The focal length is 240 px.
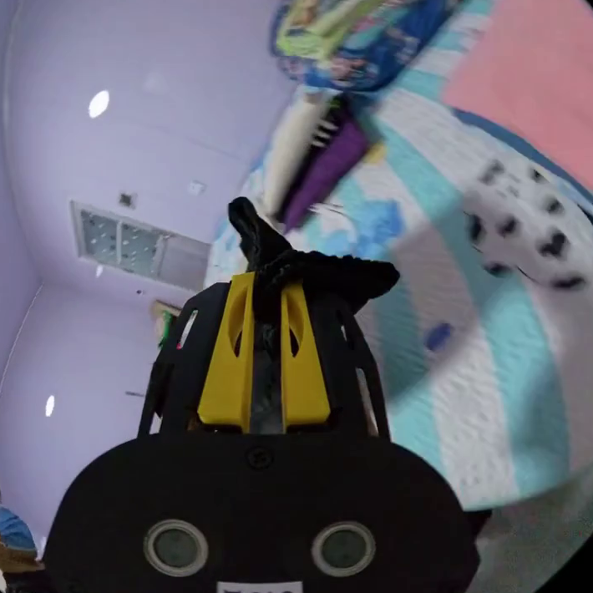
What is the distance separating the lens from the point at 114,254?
1.97m

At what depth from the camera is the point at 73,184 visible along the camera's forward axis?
1217mm

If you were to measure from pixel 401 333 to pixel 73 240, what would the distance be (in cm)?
285.0

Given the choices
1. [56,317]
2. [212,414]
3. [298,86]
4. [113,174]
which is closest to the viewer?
[212,414]

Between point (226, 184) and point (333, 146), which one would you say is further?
point (226, 184)

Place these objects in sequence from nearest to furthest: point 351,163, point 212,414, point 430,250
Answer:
1. point 212,414
2. point 430,250
3. point 351,163

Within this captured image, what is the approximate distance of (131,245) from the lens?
1891 millimetres

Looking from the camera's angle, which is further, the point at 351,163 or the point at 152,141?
the point at 152,141

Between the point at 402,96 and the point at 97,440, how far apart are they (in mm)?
3529

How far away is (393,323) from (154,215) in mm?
1987

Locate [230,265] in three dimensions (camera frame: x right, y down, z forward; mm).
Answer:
(-336, -159, 1172)

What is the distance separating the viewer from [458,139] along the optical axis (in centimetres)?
25.9

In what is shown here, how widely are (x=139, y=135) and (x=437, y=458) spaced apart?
188.7 cm

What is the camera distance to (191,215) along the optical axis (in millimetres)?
1710

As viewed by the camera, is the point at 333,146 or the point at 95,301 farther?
the point at 95,301

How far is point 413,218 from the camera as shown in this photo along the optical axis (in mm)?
325

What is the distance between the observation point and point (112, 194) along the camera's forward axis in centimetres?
139.1

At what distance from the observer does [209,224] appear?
180.1 cm

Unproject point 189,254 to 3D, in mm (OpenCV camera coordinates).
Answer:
(-1027, -399, 2089)

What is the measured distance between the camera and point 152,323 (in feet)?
9.31

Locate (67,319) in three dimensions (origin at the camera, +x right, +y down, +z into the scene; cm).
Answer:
(-293.0, 36.6, 213.1)

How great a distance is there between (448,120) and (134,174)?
1.86 metres

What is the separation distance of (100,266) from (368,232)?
287.6 cm
